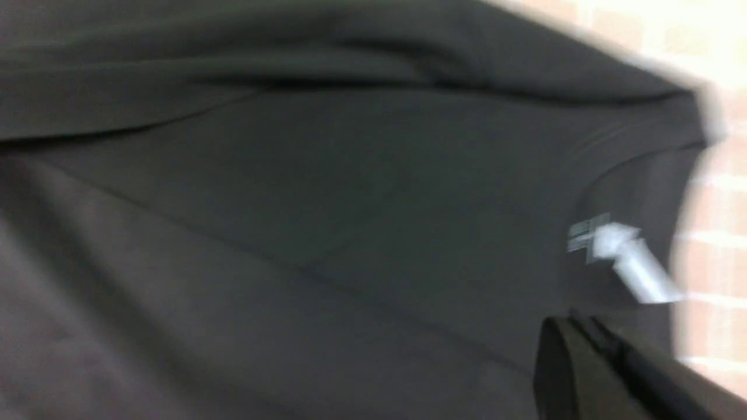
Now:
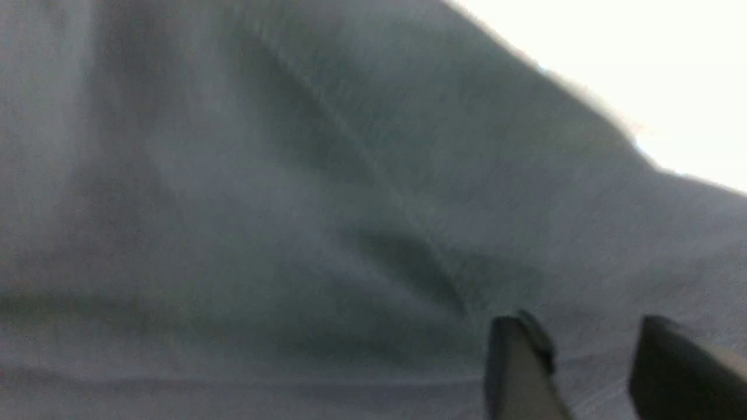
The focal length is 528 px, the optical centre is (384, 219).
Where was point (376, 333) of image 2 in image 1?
[472, 130]
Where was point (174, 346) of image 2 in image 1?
[369, 141]
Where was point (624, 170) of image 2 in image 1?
[578, 50]
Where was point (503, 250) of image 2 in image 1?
[530, 88]
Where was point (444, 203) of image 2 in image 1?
[500, 67]
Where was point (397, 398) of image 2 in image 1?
[484, 167]
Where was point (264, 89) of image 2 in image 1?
[418, 21]
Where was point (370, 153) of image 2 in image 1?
[465, 47]
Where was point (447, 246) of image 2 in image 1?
[503, 86]
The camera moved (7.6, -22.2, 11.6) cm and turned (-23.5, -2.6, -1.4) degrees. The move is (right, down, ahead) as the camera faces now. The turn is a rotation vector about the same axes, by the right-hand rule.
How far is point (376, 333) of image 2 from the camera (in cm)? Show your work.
Same point in image 1: (472, 130)
Lens distortion: small
Corrected for the turn = (472, 130) rotated by (23.5, 2.6, 1.4) degrees = (521, -124)
Parallax in y = -124 - 333 = -457 px
Pixels from centre = -124 - 219 = -343 px
Depth = (focal length * move down - pixels from centre * move ahead) / parallax = (528 * (-22.2) - (-343) * 11.6) / (-457) = (-11721.6 - (-3978.8)) / (-457) = -7742.8 / (-457) = 16.9 cm
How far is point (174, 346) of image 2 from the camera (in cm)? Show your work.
Same point in image 1: (369, 141)
Lens distortion: small
Corrected for the turn = (369, 141) rotated by (23.5, 2.6, 1.4) degrees = (398, -110)
Parallax in y = -110 - 346 = -456 px
Pixels from centre = -110 - 219 = -329 px
Depth = (focal length * move down - pixels from centre * move ahead) / parallax = (528 * (-22.2) - (-329) * 11.6) / (-456) = (-11721.6 - (-3816.4)) / (-456) = -7905.2 / (-456) = 17.3 cm
